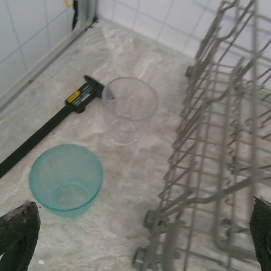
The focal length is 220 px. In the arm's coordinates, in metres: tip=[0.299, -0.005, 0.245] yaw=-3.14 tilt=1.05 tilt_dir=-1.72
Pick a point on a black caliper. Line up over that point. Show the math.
Black caliper: at (48, 127)
Spot straight below the gripper: (100, 252)
Gap right in the picture: about -0.104 m
Gap up in the picture: about 0.180 m
Picture right, in the arm's axes = (cos(yaw), sin(yaw)) = (cos(-3.14), sin(-3.14)) = (-1.000, -0.002)
Picture up, in the arm's axes = (-sin(yaw), cos(yaw)) = (0.002, -1.000)
Move = gap right * picture right + gap up * picture up = -0.104 * (-1.000, -0.002) + 0.180 * (0.002, -1.000) = (0.104, -0.180) m
Target = tip + move = (0.299, -0.005) + (0.104, -0.180) = (0.403, -0.185) m
Length of the move = sqrt(0.104^2 + (-0.180)^2) = 0.208 m
Lined up before moving (within 0.02 m)? 0.208 >= 0.02, so no
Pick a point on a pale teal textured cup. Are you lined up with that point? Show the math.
Pale teal textured cup: at (66, 179)
Spot straight below the gripper: (100, 252)
Gap right in the picture: about -0.060 m
Gap up in the picture: about 0.094 m
Picture right, in the arm's axes = (cos(yaw), sin(yaw)) = (cos(-3.14), sin(-3.14)) = (-1.000, -0.002)
Picture up, in the arm's axes = (-sin(yaw), cos(yaw)) = (0.002, -1.000)
Move = gap right * picture right + gap up * picture up = -0.060 * (-1.000, -0.002) + 0.094 * (0.002, -1.000) = (0.060, -0.094) m
Target = tip + move = (0.299, -0.005) + (0.060, -0.094) = (0.359, -0.099) m
Length of the move = sqrt(0.060^2 + (-0.094)^2) = 0.112 m
Lined up (within 0.02 m)? 0.112 >= 0.02, so no
